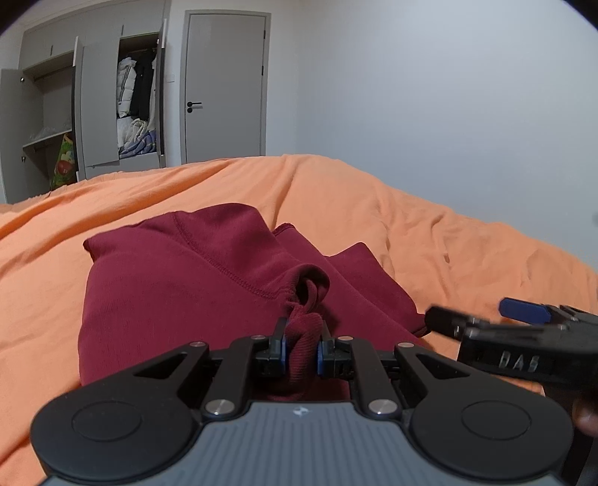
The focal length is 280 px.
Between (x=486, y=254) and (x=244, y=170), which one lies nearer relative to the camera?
(x=486, y=254)

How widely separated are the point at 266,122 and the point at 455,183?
215.9cm

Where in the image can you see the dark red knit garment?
(179, 284)

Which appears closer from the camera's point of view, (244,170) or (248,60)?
(244,170)

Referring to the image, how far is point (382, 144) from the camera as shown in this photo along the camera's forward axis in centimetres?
186.9

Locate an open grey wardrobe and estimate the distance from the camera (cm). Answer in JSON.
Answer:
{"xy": [97, 112], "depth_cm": 188.9}

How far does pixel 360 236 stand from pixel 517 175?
1.27 m

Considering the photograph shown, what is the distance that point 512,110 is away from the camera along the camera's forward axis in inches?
36.85

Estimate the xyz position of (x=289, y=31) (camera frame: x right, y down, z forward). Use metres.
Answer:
(-0.132, -2.511, 2.328)

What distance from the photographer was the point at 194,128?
2487mm

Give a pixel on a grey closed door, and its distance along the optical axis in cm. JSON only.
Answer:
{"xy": [224, 90], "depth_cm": 243.0}

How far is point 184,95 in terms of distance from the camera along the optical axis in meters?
2.27

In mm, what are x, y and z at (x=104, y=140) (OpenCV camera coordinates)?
(-1945, -1166, 2053)

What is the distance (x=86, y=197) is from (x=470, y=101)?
5.714ft

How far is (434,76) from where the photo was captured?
1.27m

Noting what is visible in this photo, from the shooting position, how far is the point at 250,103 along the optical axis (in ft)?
8.59

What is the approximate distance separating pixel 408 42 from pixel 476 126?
2.532 ft

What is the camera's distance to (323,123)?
8.003ft

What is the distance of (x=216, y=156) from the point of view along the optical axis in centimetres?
273.8
